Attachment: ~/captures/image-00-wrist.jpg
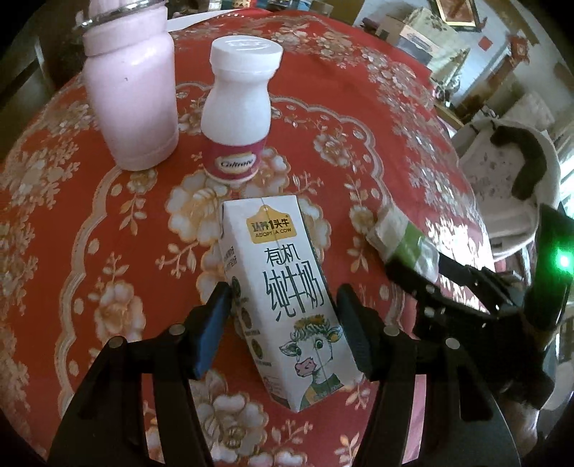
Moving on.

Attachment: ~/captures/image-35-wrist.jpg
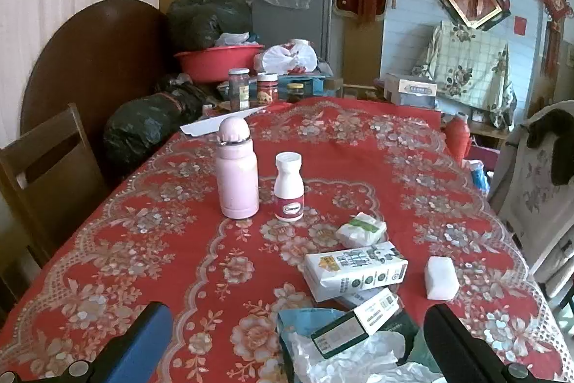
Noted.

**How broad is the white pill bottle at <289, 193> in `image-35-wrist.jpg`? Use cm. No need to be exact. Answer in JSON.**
{"result_cm": 5}

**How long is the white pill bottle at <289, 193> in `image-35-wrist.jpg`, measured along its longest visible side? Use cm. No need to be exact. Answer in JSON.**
{"result_cm": 11}

